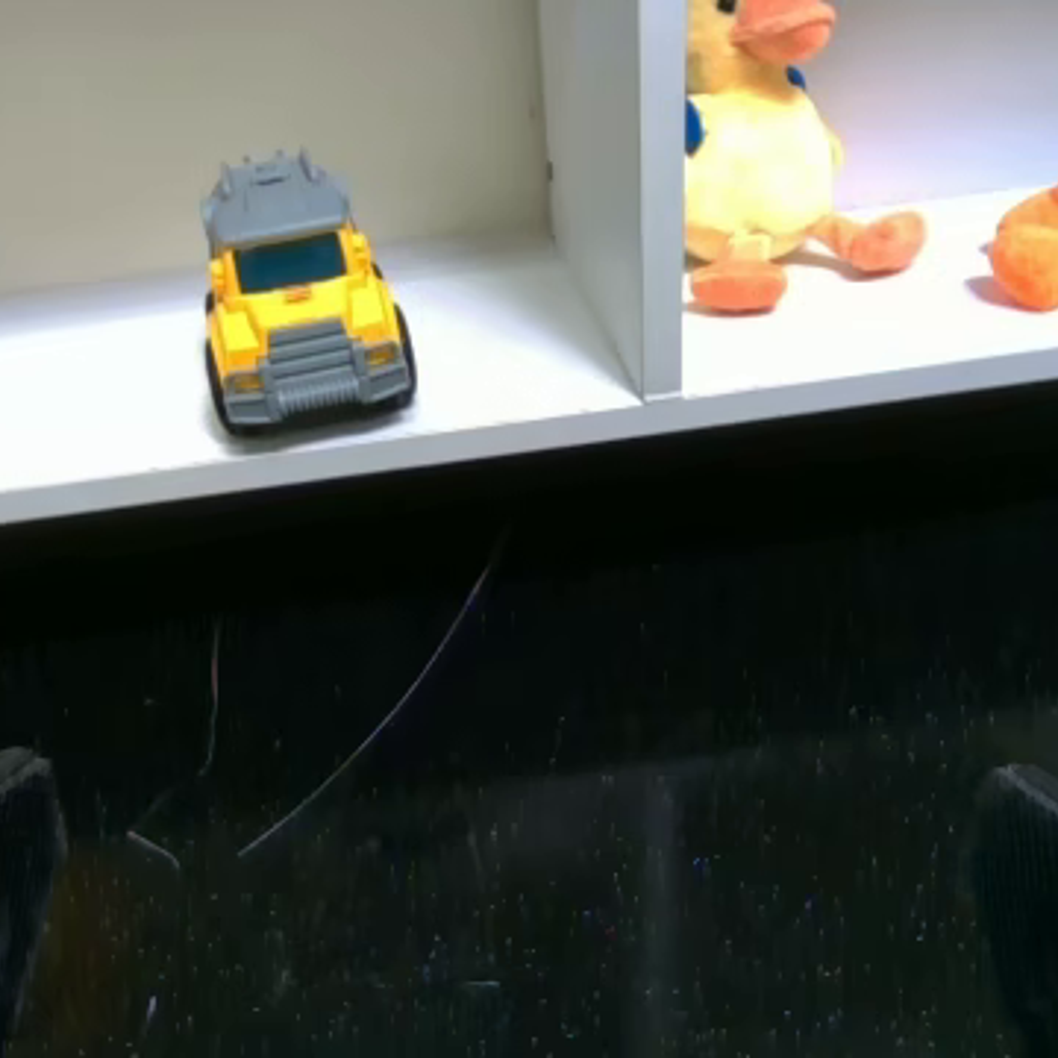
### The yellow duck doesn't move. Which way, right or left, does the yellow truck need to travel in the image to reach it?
right

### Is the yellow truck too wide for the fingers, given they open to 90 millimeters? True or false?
False.

